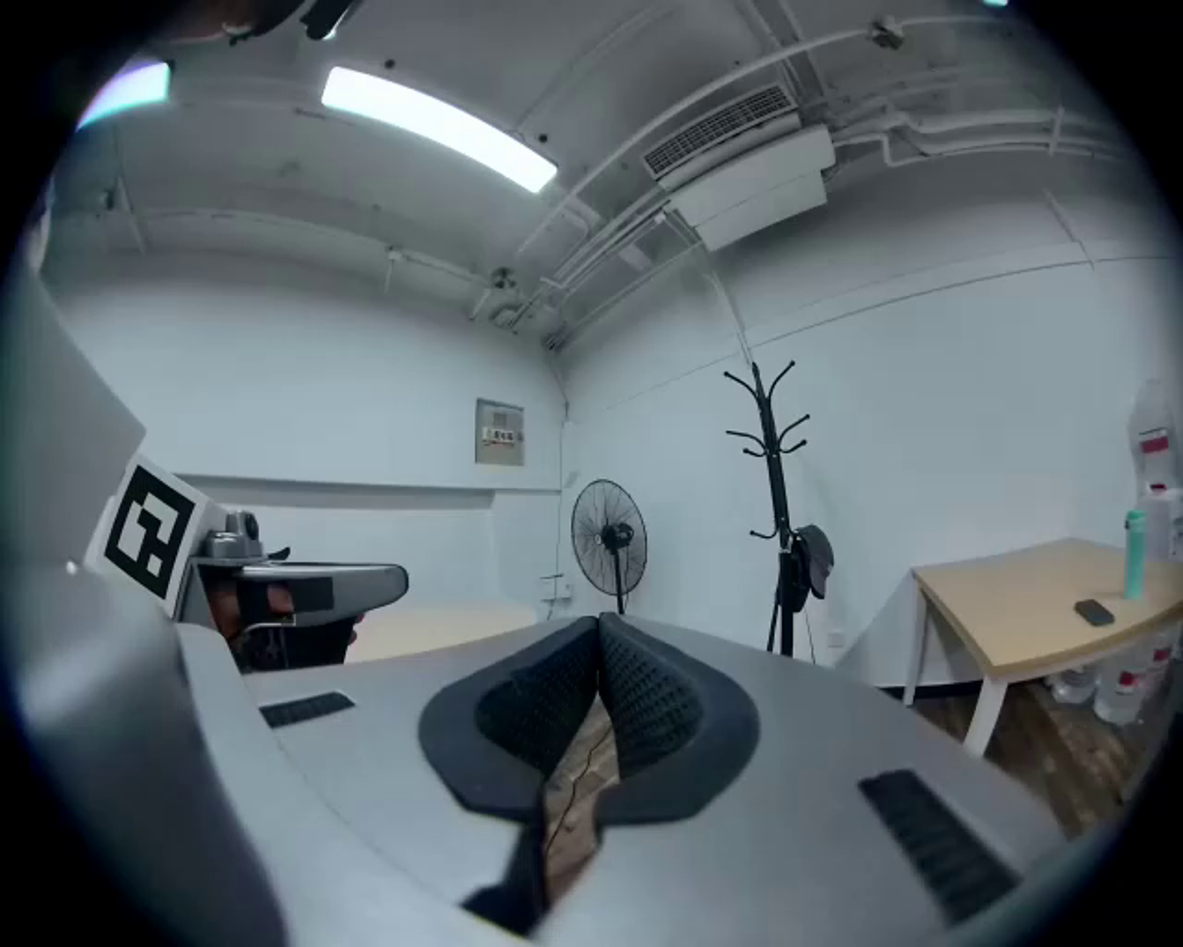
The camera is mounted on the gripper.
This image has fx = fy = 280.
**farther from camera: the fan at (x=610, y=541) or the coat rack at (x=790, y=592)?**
The fan.

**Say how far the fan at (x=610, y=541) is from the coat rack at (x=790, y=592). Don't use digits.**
One hundred nineteen centimetres.

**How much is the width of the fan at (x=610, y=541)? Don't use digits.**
Fifty-one centimetres.

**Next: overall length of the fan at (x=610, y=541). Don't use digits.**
Eighty centimetres.

